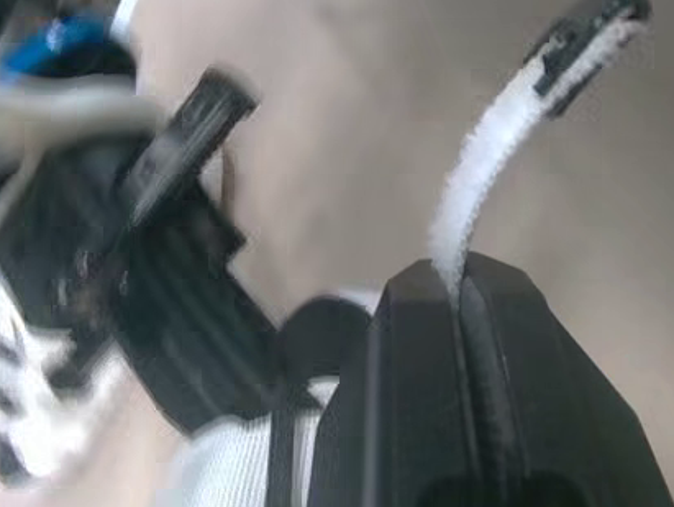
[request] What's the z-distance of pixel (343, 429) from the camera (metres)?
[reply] Around 0.063 metres.
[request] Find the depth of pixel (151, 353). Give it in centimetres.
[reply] 17.3 centimetres or so.
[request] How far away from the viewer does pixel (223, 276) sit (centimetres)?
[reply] The depth is 18.1 centimetres.
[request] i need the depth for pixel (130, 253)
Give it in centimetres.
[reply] I'd estimate 17.2 centimetres.
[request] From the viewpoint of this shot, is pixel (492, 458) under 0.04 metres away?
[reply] No
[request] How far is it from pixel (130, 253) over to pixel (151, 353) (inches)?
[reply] Approximately 1.0 inches.
